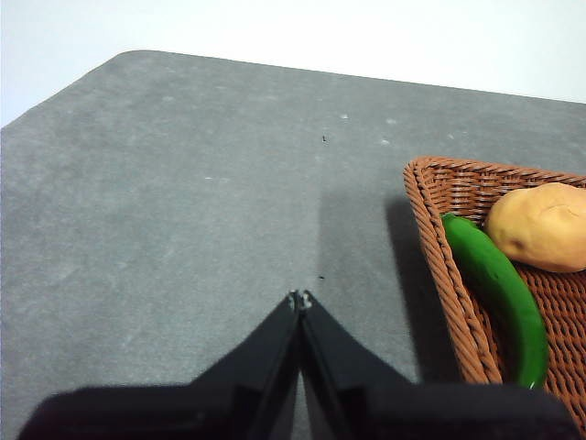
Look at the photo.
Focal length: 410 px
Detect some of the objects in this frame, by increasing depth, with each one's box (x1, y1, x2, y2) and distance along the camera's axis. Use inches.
1. green cucumber: [442, 214, 548, 389], 11.1 in
2. yellow potato: [485, 182, 586, 272], 11.4 in
3. brown wicker basket: [404, 157, 586, 435], 13.6 in

